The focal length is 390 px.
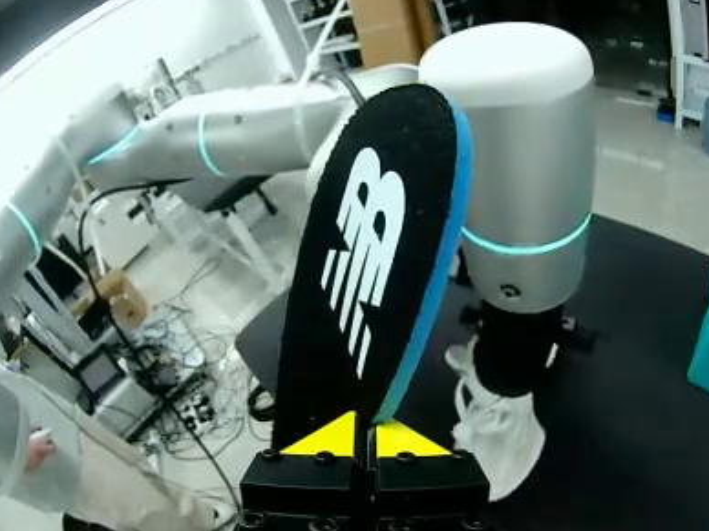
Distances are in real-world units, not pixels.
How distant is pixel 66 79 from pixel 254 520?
491.8 centimetres

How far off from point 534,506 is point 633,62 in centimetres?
422.4

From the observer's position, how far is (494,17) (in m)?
3.164

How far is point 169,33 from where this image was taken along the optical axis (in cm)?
364.2

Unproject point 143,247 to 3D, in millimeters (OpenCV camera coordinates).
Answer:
(-2165, -200, 3556)

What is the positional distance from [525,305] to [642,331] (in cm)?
42.3

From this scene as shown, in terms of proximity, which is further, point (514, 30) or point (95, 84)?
point (95, 84)

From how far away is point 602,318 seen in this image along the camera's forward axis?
54.8 centimetres

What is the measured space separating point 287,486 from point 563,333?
1.114 feet

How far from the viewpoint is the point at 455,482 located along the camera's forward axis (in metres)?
0.075

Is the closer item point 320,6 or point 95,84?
point 95,84

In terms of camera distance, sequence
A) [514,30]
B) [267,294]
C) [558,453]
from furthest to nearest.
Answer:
1. [267,294]
2. [558,453]
3. [514,30]

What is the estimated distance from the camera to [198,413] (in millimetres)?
1708

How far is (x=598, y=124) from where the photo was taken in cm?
231.3

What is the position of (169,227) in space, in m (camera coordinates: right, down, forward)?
(-1.584, -0.335, 3.034)

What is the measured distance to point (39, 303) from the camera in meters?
1.491

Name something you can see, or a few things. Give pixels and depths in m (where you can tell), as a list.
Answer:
- insole (366, 267)
- shoe (497, 427): 0.406 m

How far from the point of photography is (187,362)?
188.3 cm
